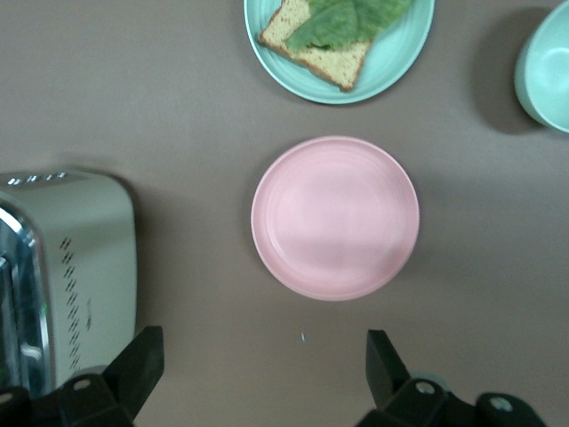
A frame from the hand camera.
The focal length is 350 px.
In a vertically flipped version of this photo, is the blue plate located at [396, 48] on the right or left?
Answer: Right.
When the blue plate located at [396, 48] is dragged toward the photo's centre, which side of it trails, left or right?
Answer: Right.
